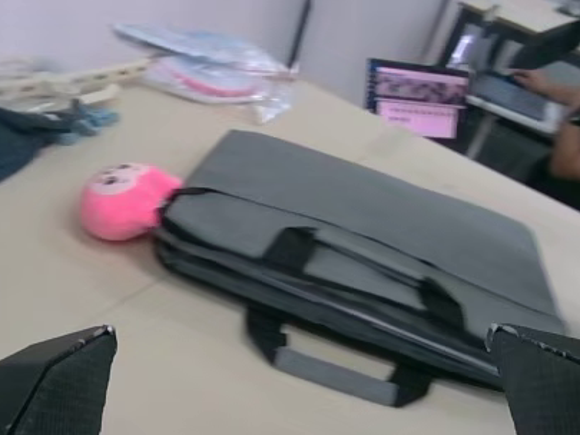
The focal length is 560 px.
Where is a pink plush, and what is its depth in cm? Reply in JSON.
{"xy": [123, 198], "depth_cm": 49.7}
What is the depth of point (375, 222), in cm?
56.7
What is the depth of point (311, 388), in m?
0.435
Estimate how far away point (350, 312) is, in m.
0.461
